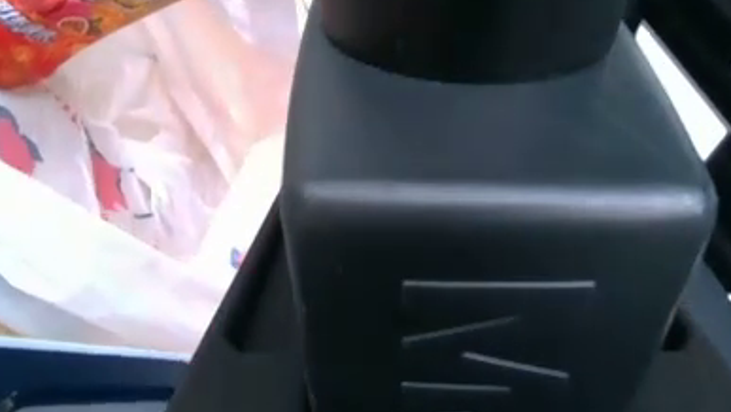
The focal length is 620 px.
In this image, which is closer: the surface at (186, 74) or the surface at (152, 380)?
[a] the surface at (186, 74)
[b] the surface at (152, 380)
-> b
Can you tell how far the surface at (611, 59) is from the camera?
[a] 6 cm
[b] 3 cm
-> a
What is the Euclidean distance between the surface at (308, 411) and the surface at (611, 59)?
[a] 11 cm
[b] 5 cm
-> b
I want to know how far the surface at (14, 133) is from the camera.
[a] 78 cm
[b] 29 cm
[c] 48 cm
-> b
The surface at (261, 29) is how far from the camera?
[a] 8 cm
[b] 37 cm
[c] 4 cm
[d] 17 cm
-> b
